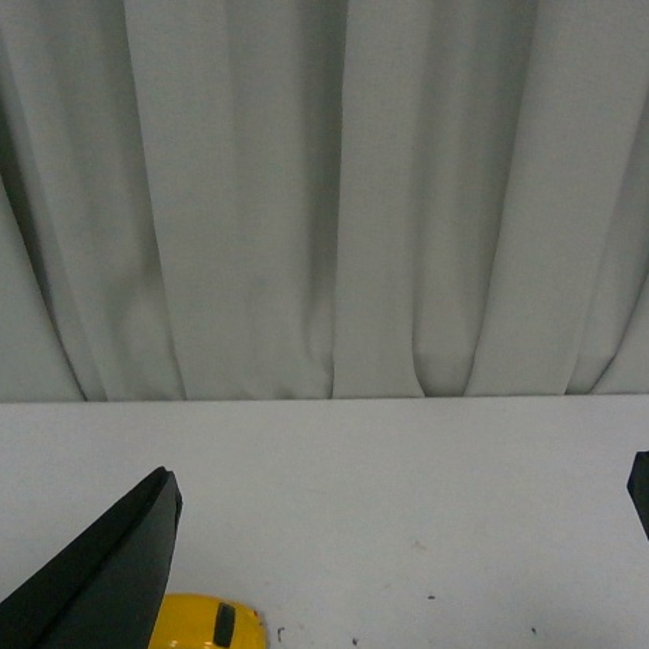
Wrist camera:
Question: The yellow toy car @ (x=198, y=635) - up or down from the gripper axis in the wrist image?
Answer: down

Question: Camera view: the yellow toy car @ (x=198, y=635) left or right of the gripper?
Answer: left

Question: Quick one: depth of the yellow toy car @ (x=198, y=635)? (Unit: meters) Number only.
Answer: 0.320

